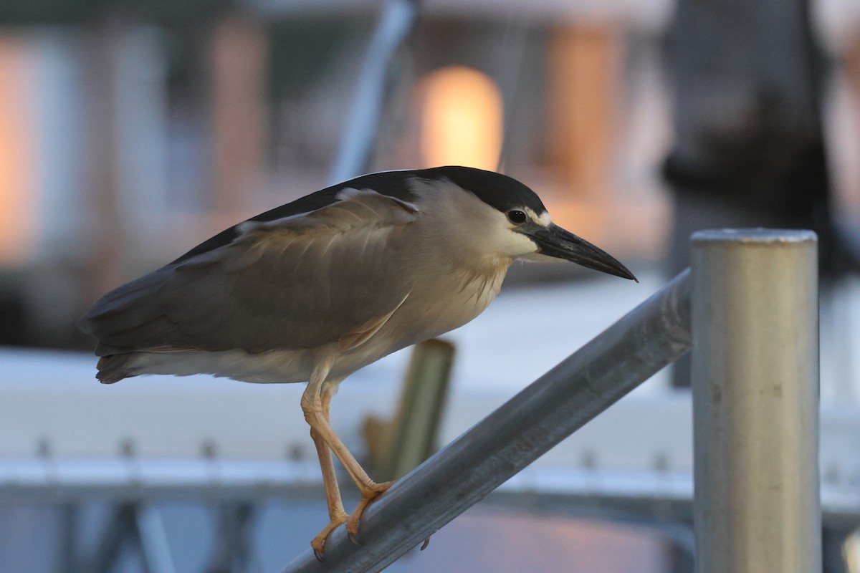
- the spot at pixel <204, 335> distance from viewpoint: 1.38 m.
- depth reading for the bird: 1.38 m.
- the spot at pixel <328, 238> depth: 1.37 m.
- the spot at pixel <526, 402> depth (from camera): 1.19 m.
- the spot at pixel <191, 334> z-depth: 1.37 m.
